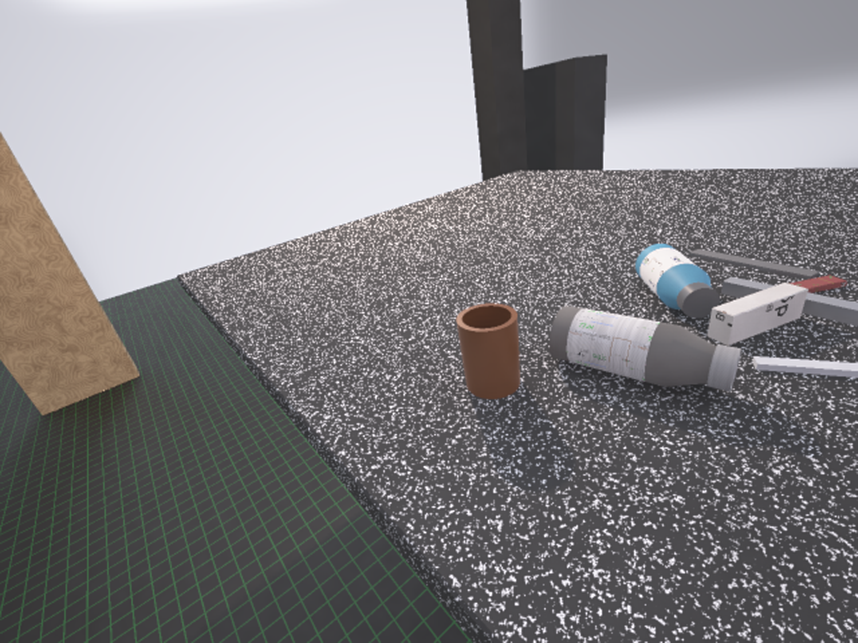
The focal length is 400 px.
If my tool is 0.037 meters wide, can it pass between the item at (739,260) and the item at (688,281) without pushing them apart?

yes

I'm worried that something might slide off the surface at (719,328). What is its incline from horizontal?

90°

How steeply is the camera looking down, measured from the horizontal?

27°

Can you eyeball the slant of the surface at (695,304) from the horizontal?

90°

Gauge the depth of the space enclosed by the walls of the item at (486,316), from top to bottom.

0.059 meters

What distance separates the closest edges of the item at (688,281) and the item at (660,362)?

0.067 meters

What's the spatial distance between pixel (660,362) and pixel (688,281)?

0.132 meters

